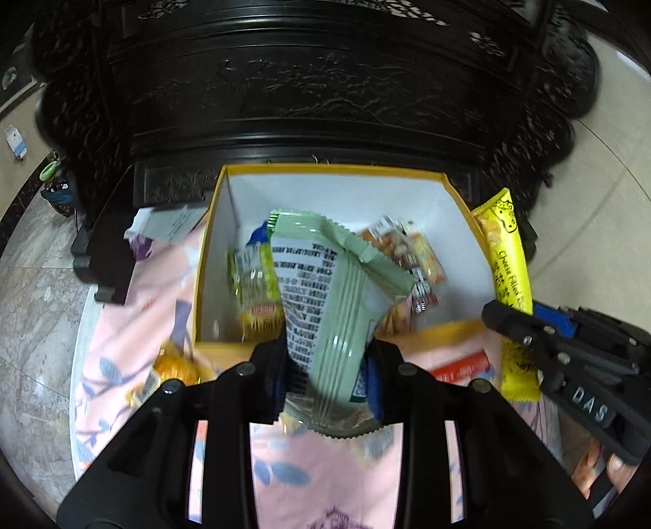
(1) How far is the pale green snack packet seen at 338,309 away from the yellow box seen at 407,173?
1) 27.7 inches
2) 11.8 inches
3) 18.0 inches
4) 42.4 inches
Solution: 2) 11.8 inches
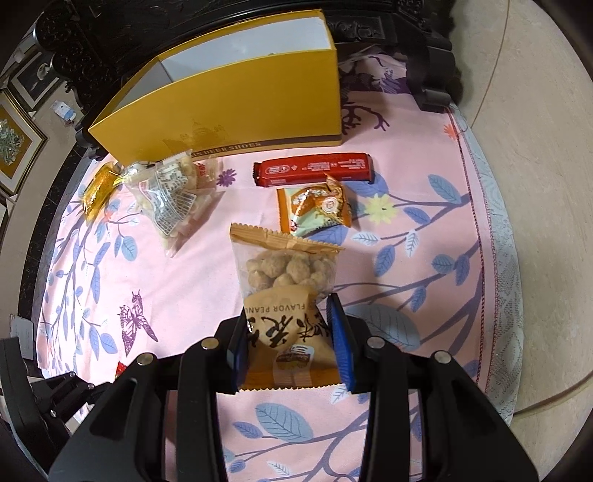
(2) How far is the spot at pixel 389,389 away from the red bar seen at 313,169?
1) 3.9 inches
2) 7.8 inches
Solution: 2) 7.8 inches
